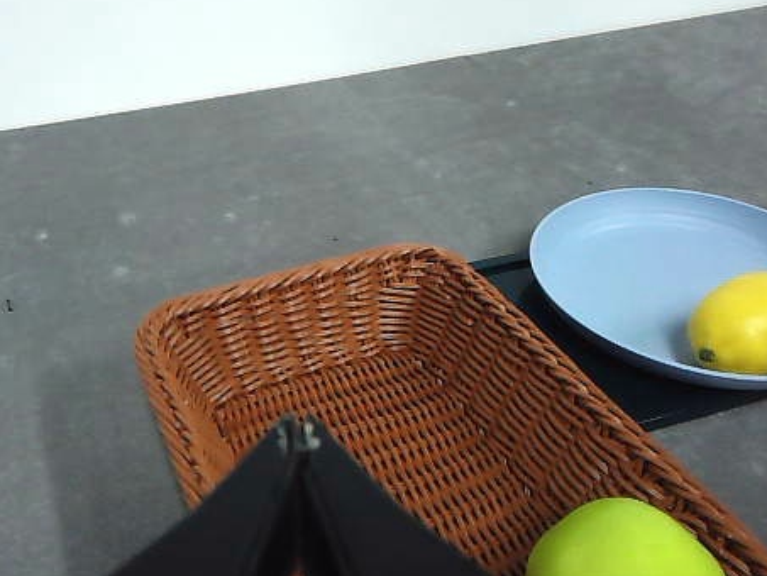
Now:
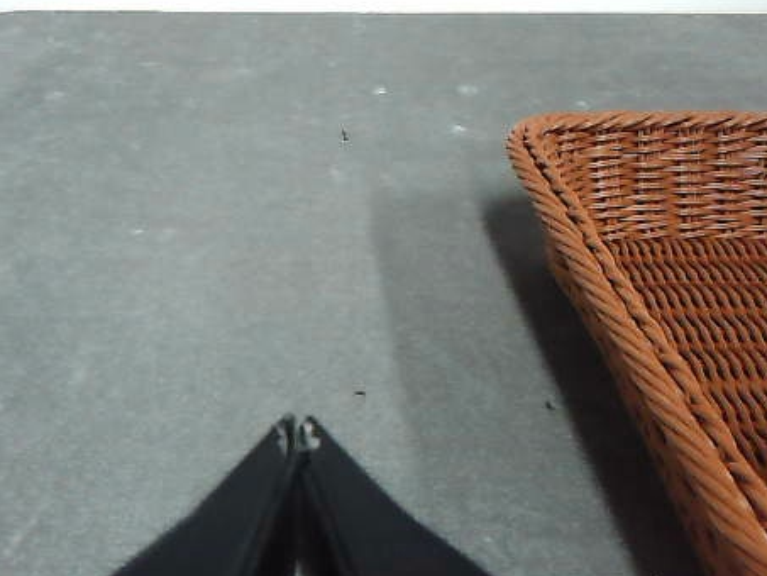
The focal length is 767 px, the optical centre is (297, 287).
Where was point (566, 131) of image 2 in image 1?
[188, 315]
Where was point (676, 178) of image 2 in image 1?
[290, 327]
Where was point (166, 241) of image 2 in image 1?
out of view
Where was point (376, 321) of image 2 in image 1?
[49, 542]
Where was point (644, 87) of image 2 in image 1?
[282, 183]
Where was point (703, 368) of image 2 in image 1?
hidden
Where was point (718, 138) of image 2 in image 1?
[314, 287]
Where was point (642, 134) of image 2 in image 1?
[253, 300]
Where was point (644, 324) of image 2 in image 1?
hidden
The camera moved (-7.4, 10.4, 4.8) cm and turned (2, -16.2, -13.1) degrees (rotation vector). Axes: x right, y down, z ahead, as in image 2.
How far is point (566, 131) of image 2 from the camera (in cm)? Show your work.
In image 1: (188, 315)
Lens distortion: small
Corrected for the turn = (188, 315) rotated by (-2, 16.2, 13.1) degrees = (398, 341)
Shift in y = 341 − 131 = 210 px
Pixels from centre = 341 − 287 = 54 px
Depth = (focal length × move down − pixels from centre × move ahead) ÷ shift = (767 × 10.4 − 54 × 4.8) ÷ 210 = (7976.8 − 259.2) ÷ 210 = 7717.6 ÷ 210 = 36.8 cm
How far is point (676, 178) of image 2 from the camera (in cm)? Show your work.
In image 1: (290, 327)
Lens distortion: small
Corrected for the turn = (290, 327) rotated by (-2, 16.2, 13.1) degrees = (498, 379)
Shift in y = 379 − 178 = 201 px
Pixels from centre = 379 − 287 = 92 px
Depth = (focal length × move down − pixels from centre × move ahead) ÷ shift = (767 × 10.4 − 92 × 4.8) ÷ 201 = (7976.8 − 441.6) ÷ 201 = 7535.2 ÷ 201 = 37.5 cm
